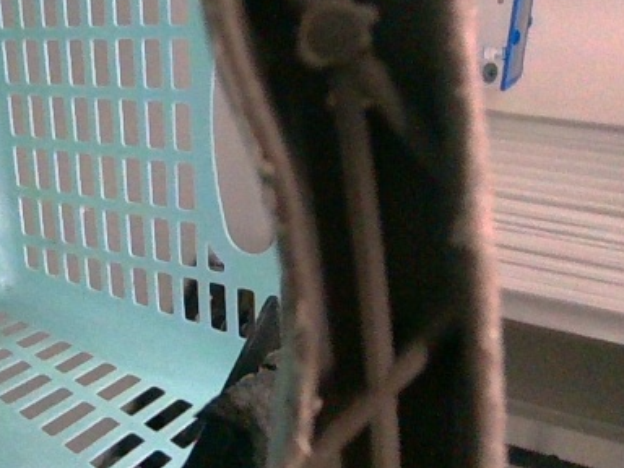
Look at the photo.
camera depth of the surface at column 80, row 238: 31.4 cm
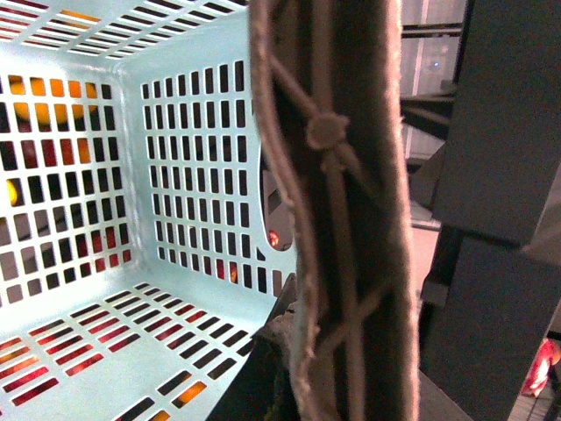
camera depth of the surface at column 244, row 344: 27.1 cm
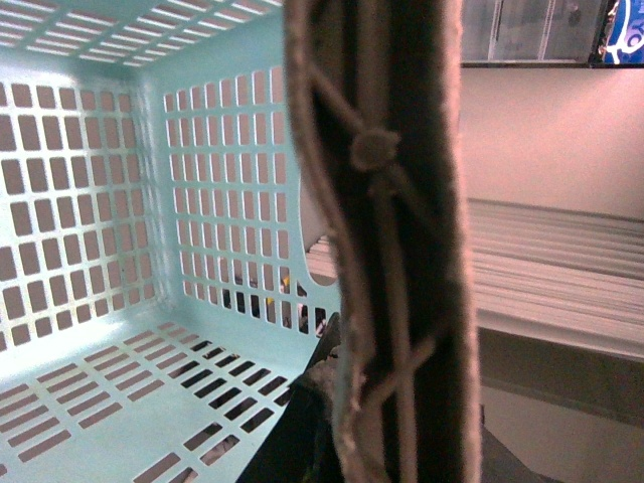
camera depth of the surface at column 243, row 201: 28.4 cm
